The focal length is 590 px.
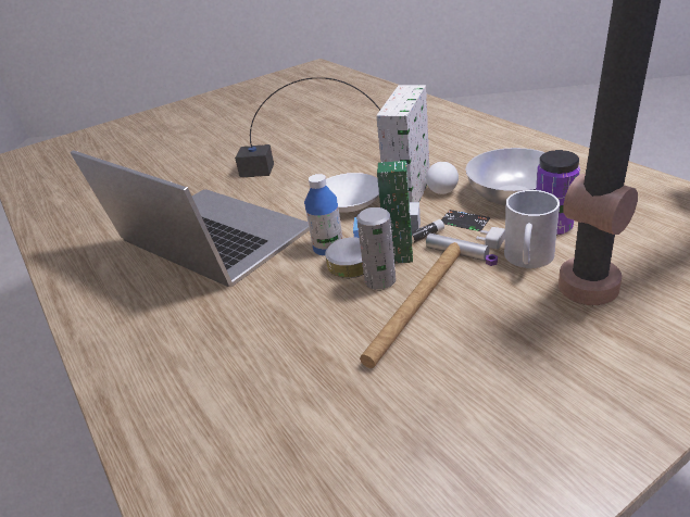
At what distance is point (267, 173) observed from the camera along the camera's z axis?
1.39 metres

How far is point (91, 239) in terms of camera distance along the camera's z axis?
1.24 metres

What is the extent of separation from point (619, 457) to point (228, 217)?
2.782ft

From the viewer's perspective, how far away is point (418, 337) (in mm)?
871

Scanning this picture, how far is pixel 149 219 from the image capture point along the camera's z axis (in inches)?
41.73

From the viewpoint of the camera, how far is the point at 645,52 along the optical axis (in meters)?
0.69

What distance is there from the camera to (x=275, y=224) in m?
1.18

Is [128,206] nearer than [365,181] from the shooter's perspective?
Yes

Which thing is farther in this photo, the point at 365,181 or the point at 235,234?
the point at 365,181

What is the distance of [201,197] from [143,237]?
0.707 feet

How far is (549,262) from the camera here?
97.6cm

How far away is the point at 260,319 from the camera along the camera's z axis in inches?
37.50

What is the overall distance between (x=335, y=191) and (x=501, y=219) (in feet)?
1.19

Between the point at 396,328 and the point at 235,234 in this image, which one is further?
the point at 235,234

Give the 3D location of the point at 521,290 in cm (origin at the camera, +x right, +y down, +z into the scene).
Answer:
(28.2, 5.1, 93.0)

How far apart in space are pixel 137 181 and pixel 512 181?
73.1 cm

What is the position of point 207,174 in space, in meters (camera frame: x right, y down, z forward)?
(-0.336, -0.205, 1.441)
